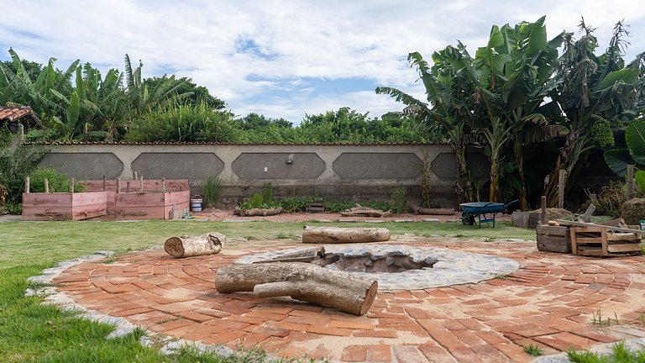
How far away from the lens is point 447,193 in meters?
17.2

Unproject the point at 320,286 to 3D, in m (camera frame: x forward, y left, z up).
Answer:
(3.59, 0.02, -0.86)

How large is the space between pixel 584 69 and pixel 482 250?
32.3 ft

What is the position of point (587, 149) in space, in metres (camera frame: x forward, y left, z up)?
(15.38, -9.25, 1.10)

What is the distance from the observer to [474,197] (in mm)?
16375

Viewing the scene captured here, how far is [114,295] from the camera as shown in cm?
402

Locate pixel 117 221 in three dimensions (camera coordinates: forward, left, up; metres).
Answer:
(12.50, 5.83, -1.13)

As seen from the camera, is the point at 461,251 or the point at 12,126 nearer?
the point at 461,251

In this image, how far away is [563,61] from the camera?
1404 cm

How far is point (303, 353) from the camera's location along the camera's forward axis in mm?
2656

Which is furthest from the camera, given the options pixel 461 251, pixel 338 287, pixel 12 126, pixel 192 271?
pixel 12 126

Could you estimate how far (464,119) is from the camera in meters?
15.3

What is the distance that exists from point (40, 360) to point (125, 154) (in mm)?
15555

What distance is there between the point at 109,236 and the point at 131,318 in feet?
20.4

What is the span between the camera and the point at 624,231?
264 inches

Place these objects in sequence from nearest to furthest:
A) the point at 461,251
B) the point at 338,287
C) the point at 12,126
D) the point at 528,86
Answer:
the point at 338,287, the point at 461,251, the point at 528,86, the point at 12,126

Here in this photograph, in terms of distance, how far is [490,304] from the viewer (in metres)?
3.67

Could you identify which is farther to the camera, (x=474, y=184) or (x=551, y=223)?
(x=474, y=184)

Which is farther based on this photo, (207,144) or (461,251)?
(207,144)

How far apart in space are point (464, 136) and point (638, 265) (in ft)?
36.2

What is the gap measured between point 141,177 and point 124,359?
41.0 feet

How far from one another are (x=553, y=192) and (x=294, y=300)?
1396cm

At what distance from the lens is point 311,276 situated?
145 inches
